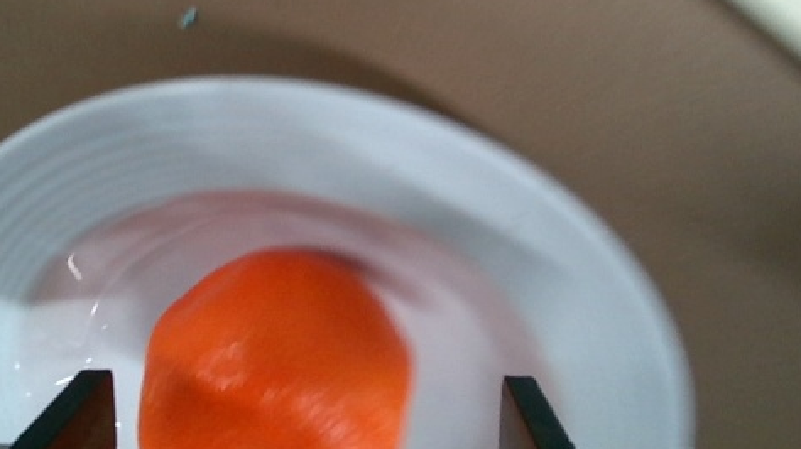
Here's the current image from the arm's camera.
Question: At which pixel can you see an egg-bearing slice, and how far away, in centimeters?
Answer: Not found

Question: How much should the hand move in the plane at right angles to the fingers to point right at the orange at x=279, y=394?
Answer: 0.5 centimetres to the left and 1.3 centimetres up

